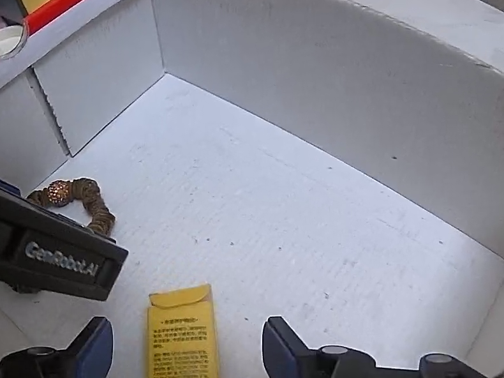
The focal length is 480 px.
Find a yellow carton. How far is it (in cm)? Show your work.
Position in the image: (185, 376)
Endpoints: (146, 375), (219, 371)
Span in the image = √((219 - 146)² + (375 - 371)²) = 73 px
Physical span ≈ 3.2 cm
Distance = focal length · physical span / span in the image = 480 · 3.2 / 73 = 21.0 cm
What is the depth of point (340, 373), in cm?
8.6
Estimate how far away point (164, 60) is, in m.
0.338
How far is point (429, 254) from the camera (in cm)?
24.8
